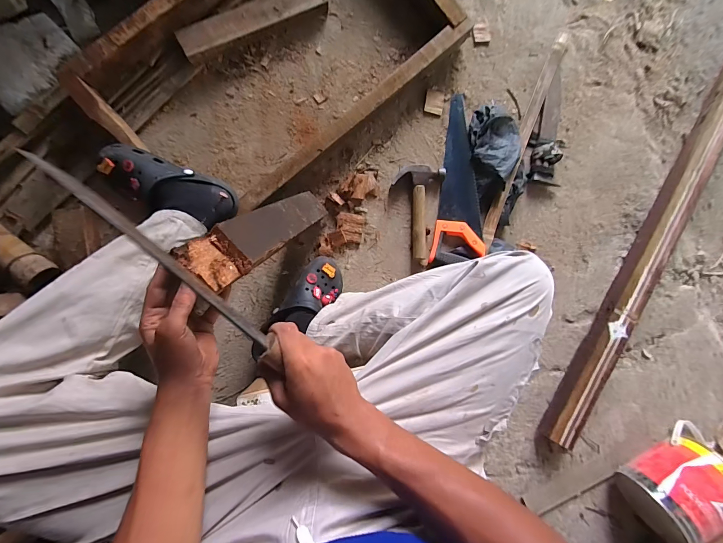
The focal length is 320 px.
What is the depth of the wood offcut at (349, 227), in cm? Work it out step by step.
Edges: (350, 212), (350, 243)
Physical size ≈ 7.2 cm
Size in pixels = 243 - 212 = 31 px
Distance from the camera = focal length · physical size / size in pixels = 320 · 7.2 / 31 = 74.3 cm
